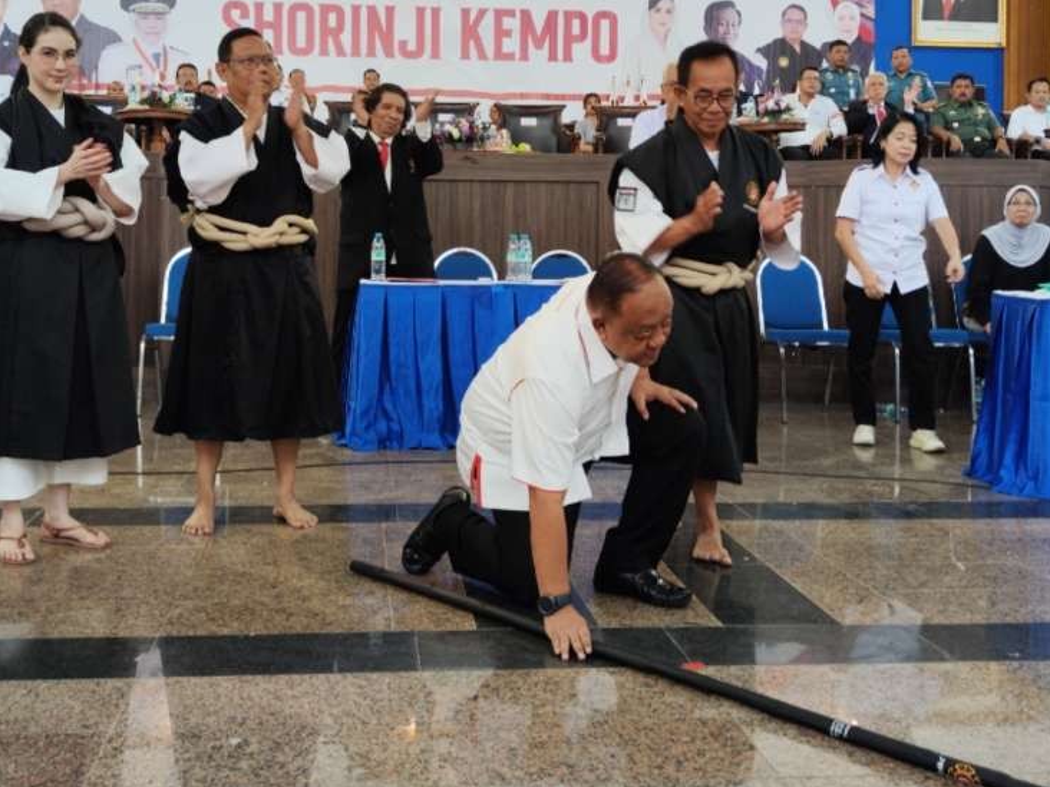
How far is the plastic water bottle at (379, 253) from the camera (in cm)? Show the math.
Opposite edges: (379, 232), (378, 280)
True size ≈ 21.8 cm
Size in pixels = √((379 − 378)² + (280 − 232)²) = 48 px
Focal length ≈ 1250 px
Depth = focal length × true size ÷ size in pixels = 1250 × 21.8 ÷ 48 = 567.7 cm
